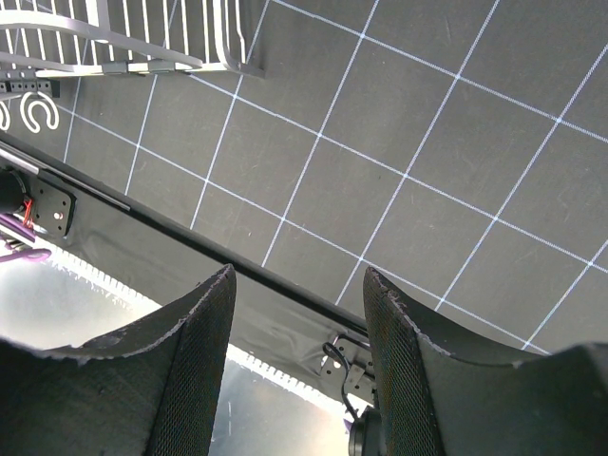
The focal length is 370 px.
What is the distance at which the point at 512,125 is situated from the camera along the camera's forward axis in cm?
36.4

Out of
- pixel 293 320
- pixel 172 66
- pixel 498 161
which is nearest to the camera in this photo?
pixel 172 66

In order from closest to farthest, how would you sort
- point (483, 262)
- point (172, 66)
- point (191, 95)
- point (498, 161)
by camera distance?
point (172, 66)
point (498, 161)
point (483, 262)
point (191, 95)

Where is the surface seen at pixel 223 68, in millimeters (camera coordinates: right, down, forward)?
(-77, -151, 351)

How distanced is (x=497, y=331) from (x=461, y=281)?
7.2cm

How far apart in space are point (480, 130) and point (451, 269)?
151 millimetres

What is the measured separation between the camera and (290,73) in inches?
15.96

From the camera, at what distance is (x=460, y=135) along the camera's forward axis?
37.8cm

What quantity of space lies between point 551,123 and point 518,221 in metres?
0.101

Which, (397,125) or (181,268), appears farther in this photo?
(181,268)

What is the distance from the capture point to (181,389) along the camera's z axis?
0.275 ft

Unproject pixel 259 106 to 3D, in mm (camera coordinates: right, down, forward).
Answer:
(-52, -138, 424)

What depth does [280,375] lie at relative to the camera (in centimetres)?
50.7

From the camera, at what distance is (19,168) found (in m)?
0.526

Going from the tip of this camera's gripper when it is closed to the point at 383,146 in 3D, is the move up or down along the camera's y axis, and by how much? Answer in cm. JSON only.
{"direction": "up", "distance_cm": 10.5}

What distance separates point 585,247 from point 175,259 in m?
0.480

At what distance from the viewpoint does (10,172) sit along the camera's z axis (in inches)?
20.23

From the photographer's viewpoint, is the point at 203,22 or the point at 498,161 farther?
the point at 203,22

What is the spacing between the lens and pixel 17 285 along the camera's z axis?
0.594m

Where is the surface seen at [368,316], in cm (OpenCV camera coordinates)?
(2.3, 3.2, 13.6)

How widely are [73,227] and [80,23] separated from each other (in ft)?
1.315

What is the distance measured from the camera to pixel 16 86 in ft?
1.390

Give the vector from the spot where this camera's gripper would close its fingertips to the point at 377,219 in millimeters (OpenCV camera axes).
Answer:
(85, -27, 273)

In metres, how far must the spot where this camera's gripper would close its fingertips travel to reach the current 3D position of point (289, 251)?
0.312

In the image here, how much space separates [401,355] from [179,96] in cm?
43.9

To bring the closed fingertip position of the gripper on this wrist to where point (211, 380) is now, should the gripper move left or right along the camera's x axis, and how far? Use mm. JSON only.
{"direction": "left", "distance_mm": 25}

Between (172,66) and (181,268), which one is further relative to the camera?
(181,268)
